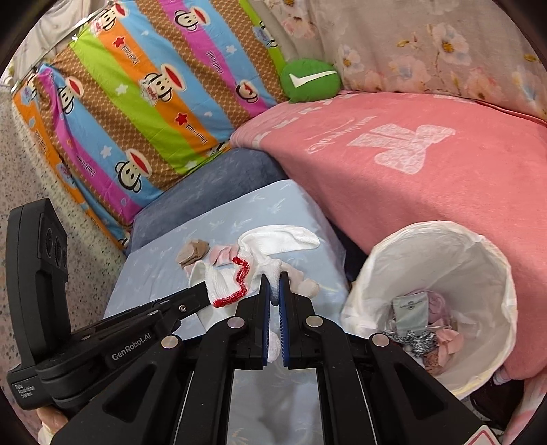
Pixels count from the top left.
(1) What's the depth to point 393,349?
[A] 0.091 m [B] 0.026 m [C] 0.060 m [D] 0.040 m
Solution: [C] 0.060 m
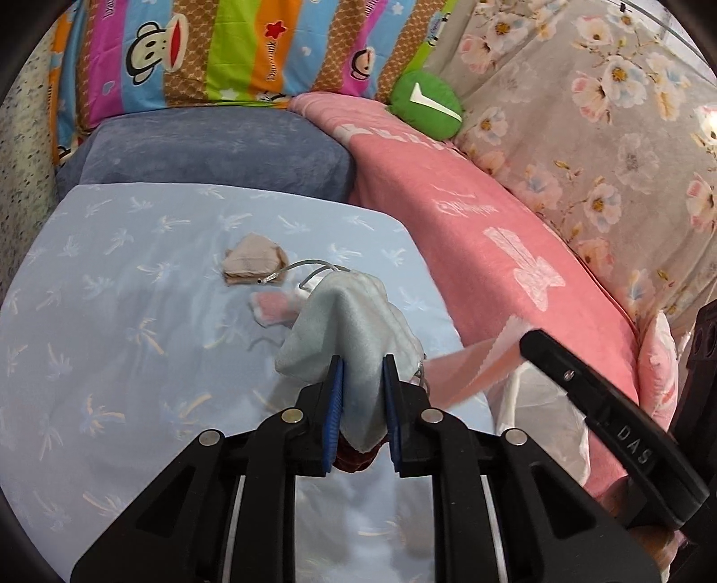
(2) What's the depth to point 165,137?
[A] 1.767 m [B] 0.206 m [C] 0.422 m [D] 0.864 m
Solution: [C] 0.422 m
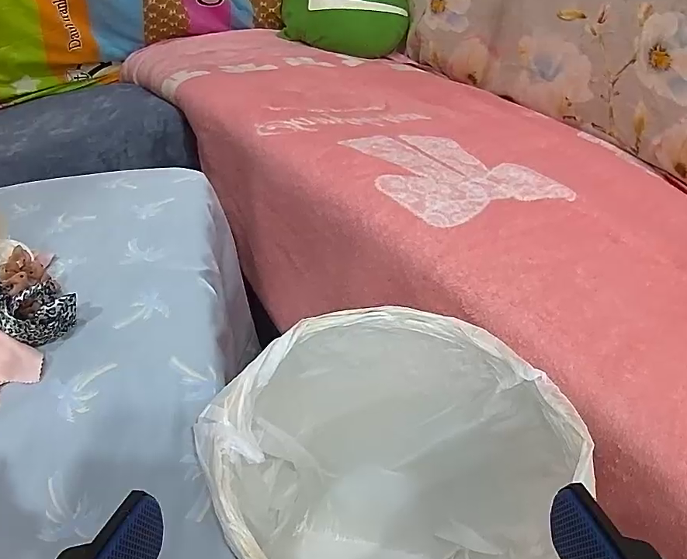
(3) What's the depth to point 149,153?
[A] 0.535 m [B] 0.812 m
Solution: [B] 0.812 m
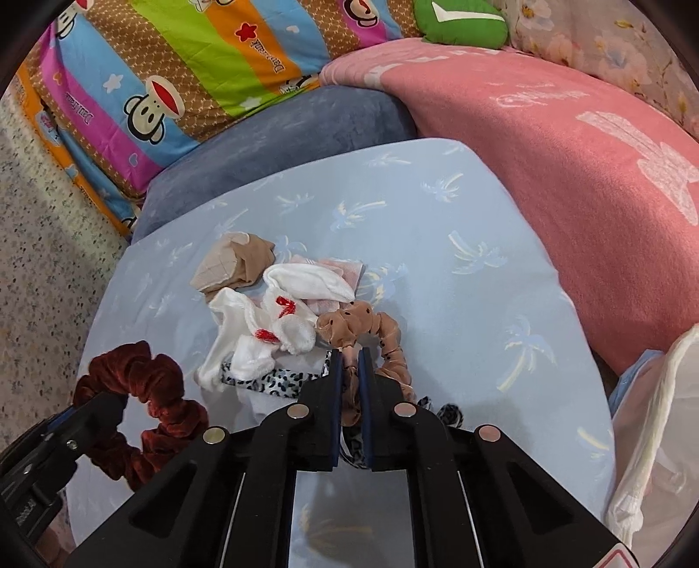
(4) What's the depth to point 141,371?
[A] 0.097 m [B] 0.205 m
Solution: [A] 0.097 m
